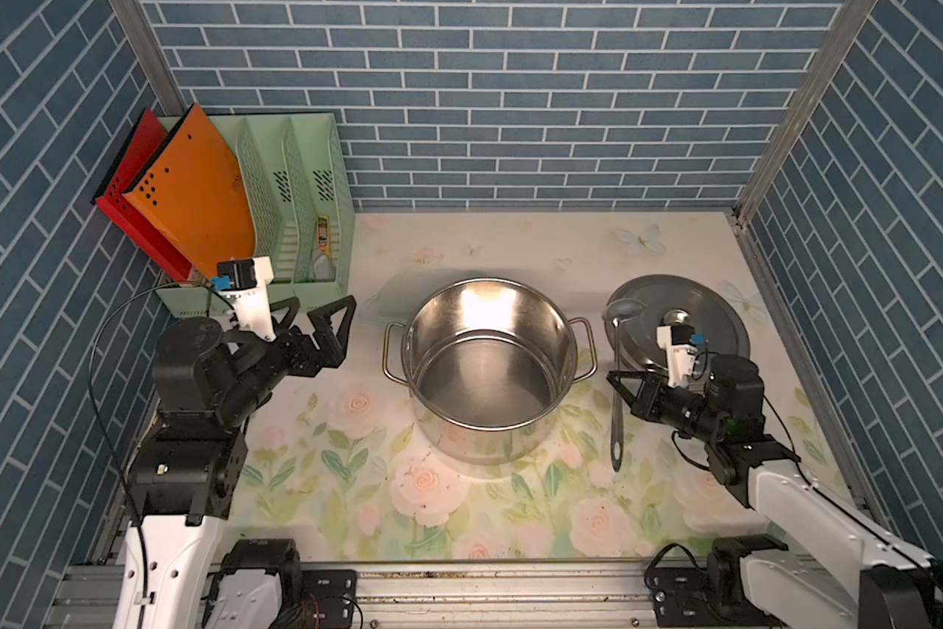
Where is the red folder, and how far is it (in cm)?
(149, 133), 91.7 cm
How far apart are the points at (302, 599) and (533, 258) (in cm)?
71.6
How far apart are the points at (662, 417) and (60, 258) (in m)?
0.869
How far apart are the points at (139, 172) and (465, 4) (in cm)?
58.5
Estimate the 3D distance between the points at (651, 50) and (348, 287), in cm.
72.1
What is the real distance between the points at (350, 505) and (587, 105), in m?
0.819
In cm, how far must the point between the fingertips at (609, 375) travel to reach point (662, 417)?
11.1
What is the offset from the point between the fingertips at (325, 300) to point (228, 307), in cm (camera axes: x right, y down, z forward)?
-7.0, -0.1, -11.8
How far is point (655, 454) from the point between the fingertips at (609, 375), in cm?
16.1
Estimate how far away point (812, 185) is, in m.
1.054
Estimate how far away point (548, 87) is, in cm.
102.7
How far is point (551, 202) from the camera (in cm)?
124.8
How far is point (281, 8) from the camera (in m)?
0.913
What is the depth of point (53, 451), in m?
0.744
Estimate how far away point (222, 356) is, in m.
0.498
